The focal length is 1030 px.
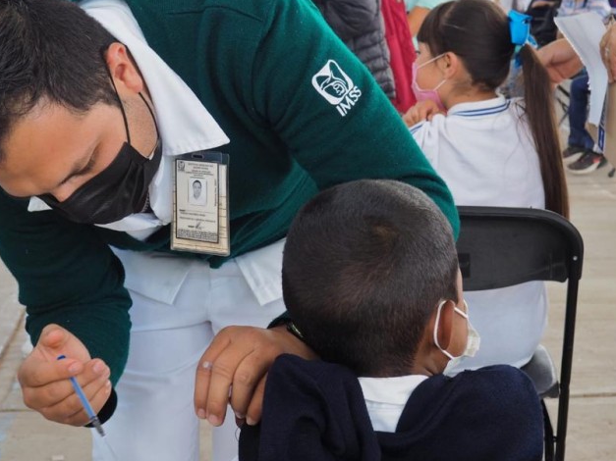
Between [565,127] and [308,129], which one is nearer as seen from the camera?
[308,129]

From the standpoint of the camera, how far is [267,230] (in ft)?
6.48

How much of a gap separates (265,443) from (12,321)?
3.21 metres

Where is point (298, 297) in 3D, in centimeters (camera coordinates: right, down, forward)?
(-1, 10, 149)

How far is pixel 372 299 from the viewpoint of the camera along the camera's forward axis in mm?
1424

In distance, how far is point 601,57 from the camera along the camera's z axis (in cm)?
250

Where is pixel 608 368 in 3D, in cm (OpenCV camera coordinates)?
(111, 51, 382)

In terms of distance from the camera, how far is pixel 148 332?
2.05 metres

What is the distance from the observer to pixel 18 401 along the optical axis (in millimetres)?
3601

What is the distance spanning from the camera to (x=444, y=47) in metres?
3.38

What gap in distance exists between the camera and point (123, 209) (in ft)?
5.45

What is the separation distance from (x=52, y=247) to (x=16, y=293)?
2.91 m

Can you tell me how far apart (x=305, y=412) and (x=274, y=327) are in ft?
1.12

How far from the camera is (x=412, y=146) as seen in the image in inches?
67.8

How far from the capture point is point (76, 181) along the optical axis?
1.54 m

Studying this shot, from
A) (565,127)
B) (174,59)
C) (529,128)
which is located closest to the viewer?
(174,59)

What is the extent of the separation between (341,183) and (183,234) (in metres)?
0.31

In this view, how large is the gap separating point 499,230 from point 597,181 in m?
4.87

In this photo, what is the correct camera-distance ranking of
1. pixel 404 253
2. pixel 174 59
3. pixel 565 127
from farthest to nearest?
pixel 565 127 > pixel 174 59 > pixel 404 253

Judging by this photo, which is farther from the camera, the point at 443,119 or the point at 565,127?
the point at 565,127

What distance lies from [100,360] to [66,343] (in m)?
0.07

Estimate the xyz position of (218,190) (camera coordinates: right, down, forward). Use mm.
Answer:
(-149, -66, 1708)

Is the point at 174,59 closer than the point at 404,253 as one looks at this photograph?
No
